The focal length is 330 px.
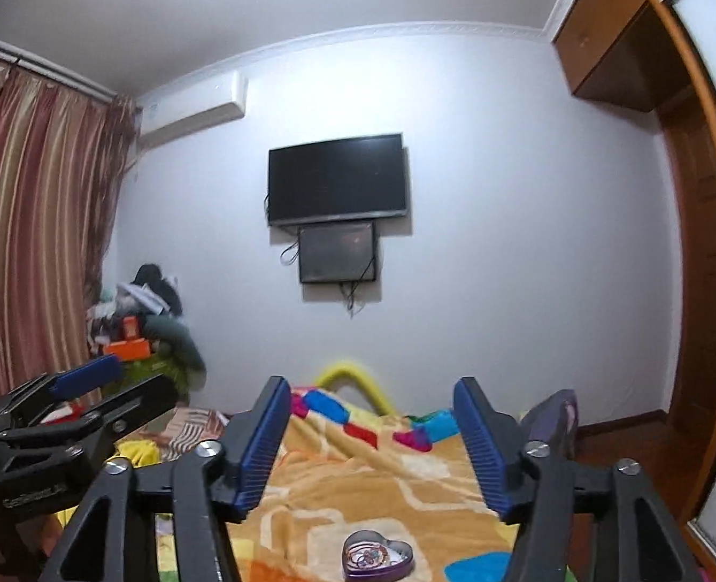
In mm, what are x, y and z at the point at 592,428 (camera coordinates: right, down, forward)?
(1395, 810, 1481)

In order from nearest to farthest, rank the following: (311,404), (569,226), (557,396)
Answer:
(311,404) < (557,396) < (569,226)

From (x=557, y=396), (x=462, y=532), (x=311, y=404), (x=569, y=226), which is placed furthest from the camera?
(x=569, y=226)

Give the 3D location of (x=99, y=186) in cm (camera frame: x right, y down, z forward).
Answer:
(-180.0, -73.7, 169.3)

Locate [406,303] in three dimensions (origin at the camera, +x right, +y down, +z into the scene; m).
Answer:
(0.240, 0.062, 1.644)

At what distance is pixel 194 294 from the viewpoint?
6.086 feet

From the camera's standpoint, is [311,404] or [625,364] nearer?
[311,404]

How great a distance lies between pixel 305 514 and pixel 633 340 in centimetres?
195.5

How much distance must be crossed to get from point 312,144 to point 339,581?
5.778 ft

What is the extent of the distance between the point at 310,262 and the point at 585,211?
1.51 m

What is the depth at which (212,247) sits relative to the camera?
5.980ft

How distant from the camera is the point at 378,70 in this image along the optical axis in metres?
1.61

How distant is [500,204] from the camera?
1.54m

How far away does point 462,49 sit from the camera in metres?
1.52

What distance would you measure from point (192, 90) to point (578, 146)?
2394 mm

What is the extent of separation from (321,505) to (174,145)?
2.29 metres

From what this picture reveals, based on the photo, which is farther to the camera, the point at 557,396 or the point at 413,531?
the point at 557,396

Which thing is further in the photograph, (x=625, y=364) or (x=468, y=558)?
(x=625, y=364)

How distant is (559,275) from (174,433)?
1.95 meters

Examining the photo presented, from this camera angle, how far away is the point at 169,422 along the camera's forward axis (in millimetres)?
1153

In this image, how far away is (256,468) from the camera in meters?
0.08

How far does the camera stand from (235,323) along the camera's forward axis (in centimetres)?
181.2

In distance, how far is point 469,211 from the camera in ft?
5.15
